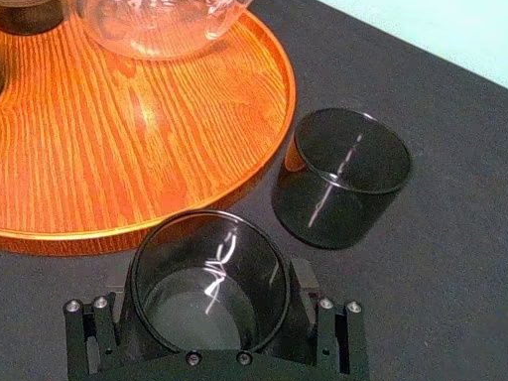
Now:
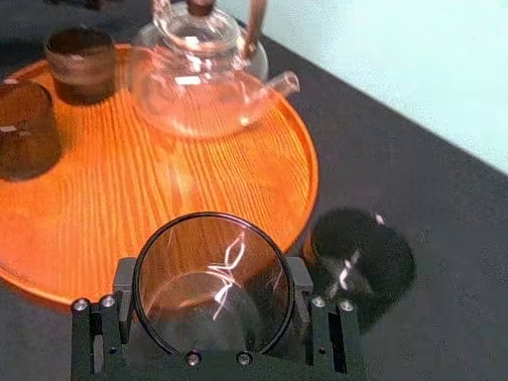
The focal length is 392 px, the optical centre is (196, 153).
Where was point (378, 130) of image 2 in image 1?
[354, 44]
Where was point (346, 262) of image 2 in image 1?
[332, 173]
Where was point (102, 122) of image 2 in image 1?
[50, 50]
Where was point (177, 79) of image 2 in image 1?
out of view
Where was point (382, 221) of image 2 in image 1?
[370, 117]
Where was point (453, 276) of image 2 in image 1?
[444, 179]
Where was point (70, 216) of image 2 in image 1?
[18, 149]
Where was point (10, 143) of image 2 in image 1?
out of view
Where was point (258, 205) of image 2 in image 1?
[232, 124]
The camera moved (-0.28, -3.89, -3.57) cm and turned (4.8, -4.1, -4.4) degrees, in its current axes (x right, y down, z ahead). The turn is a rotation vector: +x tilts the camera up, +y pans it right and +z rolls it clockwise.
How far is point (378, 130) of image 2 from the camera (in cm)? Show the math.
Match in image 1: (354, 44)
Lens distortion: small
With the camera's turn undone = (354, 44) rotated by (-4.8, 4.1, 4.4) degrees = (391, 89)
Disparity in y = 89 − 130 = -41 px
Pixels from centre = 89 − 153 = -64 px
Depth = (focal length × move down − pixels from centre × move ahead) / disparity = (392 × (-3.89) − (-64) × (-3.57)) / (-41) = (-1524.88 − 228.48) / (-41) = -1753.36 / (-41) = 42.8 cm
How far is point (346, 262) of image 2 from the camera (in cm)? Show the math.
Match in image 1: (332, 173)
Lens distortion: small
With the camera's turn undone = (332, 173) rotated by (-4.8, 4.1, 4.4) degrees = (362, 219)
Disparity in y = 219 − 262 = -43 px
Pixels from centre = 219 − 153 = 66 px
Depth = (focal length × move down − pixels from centre × move ahead) / disparity = (392 × (-3.89) − 66 × (-3.57)) / (-43) = (-1524.88 − (-235.62)) / (-43) = -1289.26 / (-43) = 30.0 cm
